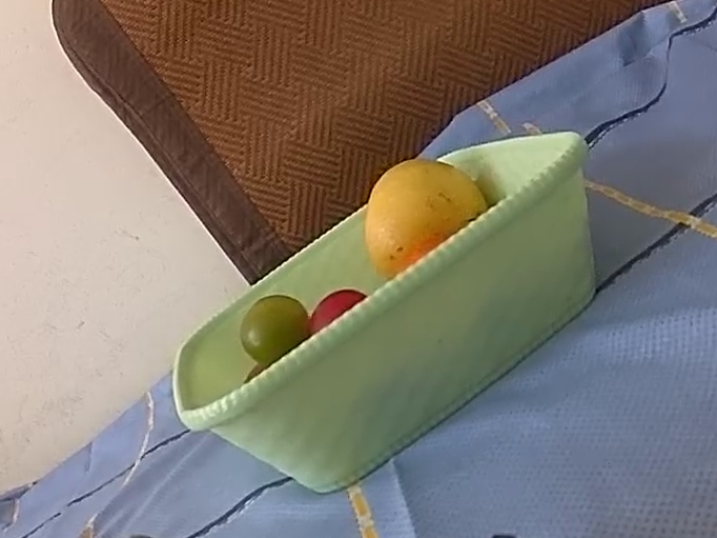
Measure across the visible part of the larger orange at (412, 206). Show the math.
Real span ≈ 5.4 cm
Opposite edges: (365, 241), (461, 172)
Apparent span = √((461 - 365)² + (241 - 172)²) = 118 px
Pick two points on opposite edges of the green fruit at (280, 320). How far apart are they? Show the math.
Real span ≈ 2.7 cm
Opposite edges: (244, 348), (301, 305)
Apparent span = √((301 - 244)² + (348 - 305)²) = 71 px
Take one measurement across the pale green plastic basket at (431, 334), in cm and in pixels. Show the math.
Real span ≈ 14.5 cm
Opposite edges: (227, 439), (583, 183)
Apparent span = √((583 - 227)² + (439 - 183)²) = 438 px
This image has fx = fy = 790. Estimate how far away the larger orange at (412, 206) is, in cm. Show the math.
Distance = focal length · real span / apparent span = 790 · 5.4 / 118 = 36.2 cm
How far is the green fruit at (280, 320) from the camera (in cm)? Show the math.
Distance = focal length · real span / apparent span = 790 · 2.7 / 71 = 30.0 cm
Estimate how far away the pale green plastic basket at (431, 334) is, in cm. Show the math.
Distance = focal length · real span / apparent span = 790 · 14.5 / 438 = 26.2 cm
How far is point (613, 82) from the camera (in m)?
0.44
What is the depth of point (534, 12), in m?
0.47
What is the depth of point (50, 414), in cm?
57.9
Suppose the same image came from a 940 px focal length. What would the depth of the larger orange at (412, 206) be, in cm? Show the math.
Distance = focal length · real span / apparent span = 940 · 5.4 / 118 = 43.0 cm
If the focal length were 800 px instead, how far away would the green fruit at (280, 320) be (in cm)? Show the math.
Distance = focal length · real span / apparent span = 800 · 2.7 / 71 = 30.4 cm
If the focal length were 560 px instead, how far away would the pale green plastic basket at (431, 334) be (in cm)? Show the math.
Distance = focal length · real span / apparent span = 560 · 14.5 / 438 = 18.5 cm
